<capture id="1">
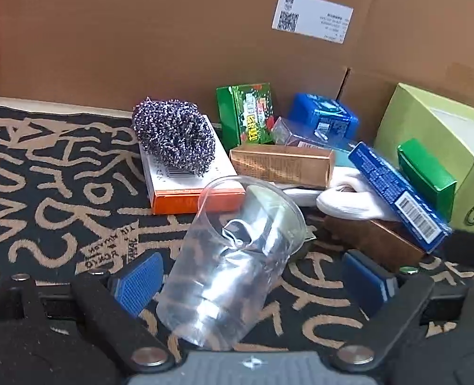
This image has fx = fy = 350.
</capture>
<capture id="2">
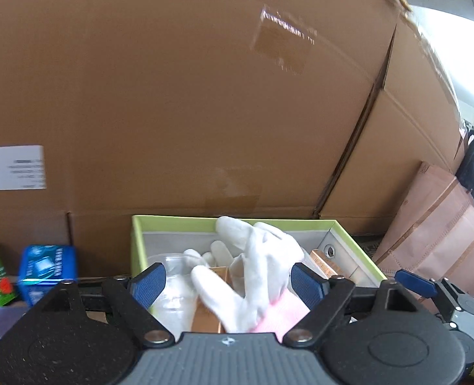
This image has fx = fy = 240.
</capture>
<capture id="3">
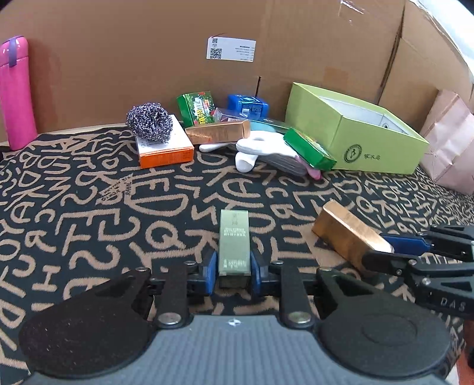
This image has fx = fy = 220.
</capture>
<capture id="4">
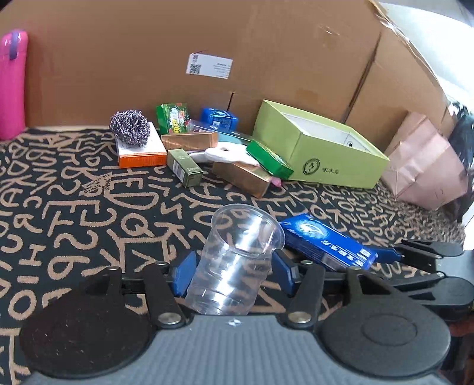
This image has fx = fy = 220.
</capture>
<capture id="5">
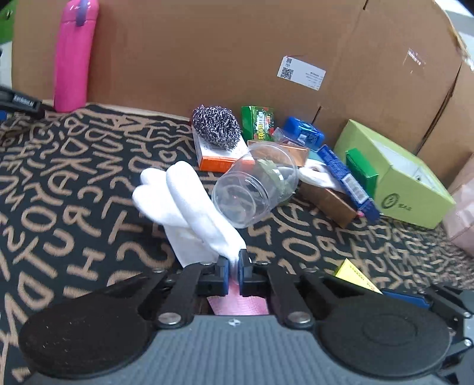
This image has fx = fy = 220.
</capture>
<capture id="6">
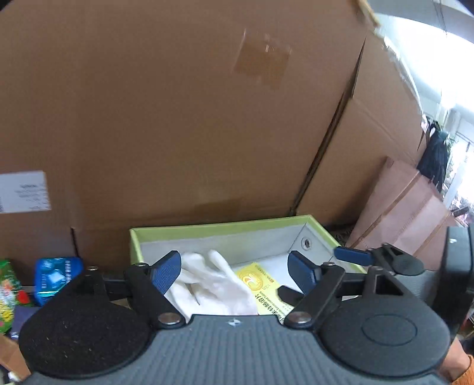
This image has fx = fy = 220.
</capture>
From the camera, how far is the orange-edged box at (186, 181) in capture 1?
24.4 centimetres
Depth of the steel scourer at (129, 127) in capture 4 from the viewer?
25.4 centimetres
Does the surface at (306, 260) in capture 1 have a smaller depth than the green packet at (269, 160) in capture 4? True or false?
true
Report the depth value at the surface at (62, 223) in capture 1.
20.7 centimetres
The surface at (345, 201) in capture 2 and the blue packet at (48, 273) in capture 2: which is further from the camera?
the surface at (345, 201) in capture 2
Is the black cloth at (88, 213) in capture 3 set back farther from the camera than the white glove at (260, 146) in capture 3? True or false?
false
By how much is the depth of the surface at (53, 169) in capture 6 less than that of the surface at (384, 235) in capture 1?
10.0 centimetres
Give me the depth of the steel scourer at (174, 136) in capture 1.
23.3 centimetres
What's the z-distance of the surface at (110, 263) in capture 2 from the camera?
23.0 centimetres
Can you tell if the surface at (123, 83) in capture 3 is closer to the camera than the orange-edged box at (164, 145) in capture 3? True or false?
false
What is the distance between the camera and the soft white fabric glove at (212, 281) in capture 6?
24.5 centimetres
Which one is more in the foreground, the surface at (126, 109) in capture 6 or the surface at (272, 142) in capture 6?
the surface at (126, 109) in capture 6
